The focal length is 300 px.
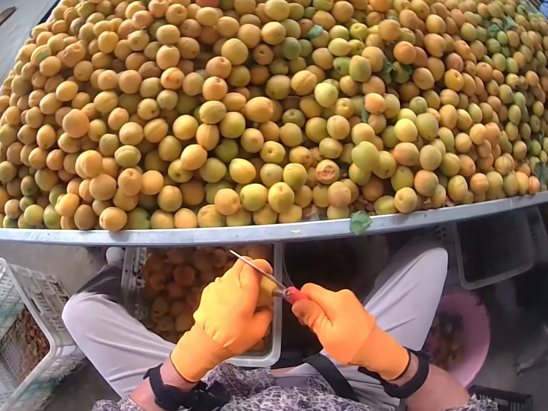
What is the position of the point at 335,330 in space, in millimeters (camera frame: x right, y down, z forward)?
(69, 129, 285)

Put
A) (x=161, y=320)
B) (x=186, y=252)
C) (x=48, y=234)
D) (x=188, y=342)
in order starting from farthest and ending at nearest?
(x=186, y=252), (x=161, y=320), (x=48, y=234), (x=188, y=342)

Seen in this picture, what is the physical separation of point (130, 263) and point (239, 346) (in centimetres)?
41.8

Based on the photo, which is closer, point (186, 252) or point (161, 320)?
point (161, 320)

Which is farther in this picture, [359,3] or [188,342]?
[359,3]

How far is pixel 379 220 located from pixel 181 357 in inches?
13.95

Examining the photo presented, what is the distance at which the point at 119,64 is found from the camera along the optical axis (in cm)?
47.4

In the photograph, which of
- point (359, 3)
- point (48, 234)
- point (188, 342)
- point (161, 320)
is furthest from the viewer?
point (161, 320)

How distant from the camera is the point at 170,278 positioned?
0.656m

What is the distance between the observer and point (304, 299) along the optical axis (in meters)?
0.309

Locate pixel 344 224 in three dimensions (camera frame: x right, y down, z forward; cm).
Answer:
(11.5, 3.0, 46.4)

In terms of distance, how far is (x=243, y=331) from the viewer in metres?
0.296

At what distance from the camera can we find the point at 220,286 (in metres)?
0.313

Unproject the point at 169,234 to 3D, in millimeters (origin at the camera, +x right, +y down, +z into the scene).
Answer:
(-163, 47, 444)

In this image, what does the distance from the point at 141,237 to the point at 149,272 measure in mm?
237

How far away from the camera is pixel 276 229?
1.485ft

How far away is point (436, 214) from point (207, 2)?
577 millimetres

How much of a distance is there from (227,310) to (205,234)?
0.177m

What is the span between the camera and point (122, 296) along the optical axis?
565 millimetres

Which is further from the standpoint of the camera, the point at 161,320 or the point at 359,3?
the point at 161,320

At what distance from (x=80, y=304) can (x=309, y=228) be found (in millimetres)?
415

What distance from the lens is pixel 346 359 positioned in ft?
0.914

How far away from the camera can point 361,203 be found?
0.520 metres
